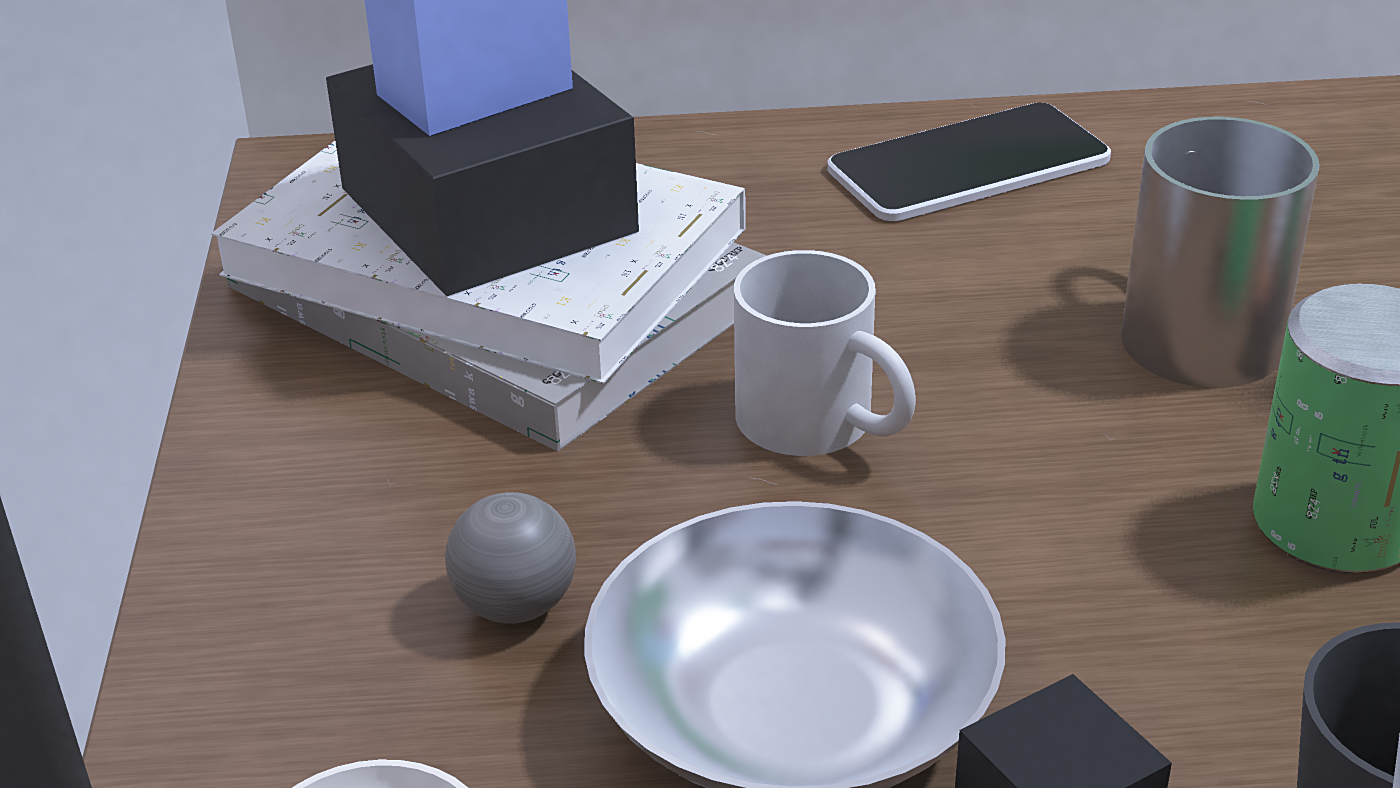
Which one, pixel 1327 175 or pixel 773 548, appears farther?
pixel 1327 175

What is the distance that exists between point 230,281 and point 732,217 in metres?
0.279

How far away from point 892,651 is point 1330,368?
0.710 feet

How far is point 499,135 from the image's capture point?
94.5cm

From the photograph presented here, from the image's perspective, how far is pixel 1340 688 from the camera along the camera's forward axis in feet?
2.208

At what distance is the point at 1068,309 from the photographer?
40.54 inches

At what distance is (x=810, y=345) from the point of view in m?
0.893

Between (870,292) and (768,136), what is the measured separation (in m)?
0.307

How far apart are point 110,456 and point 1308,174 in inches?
73.32

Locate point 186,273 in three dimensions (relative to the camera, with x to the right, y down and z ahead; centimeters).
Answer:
(-75.1, -17.6, 282.0)

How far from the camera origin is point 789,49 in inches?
51.44

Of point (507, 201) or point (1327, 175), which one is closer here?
point (507, 201)

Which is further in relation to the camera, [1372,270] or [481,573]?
[1372,270]

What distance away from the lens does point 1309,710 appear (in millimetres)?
635

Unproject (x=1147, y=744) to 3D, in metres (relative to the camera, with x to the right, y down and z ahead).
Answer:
(0.163, 0.127, 0.701)

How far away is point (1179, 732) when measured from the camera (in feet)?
2.556

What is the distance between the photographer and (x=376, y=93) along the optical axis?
3.228 ft
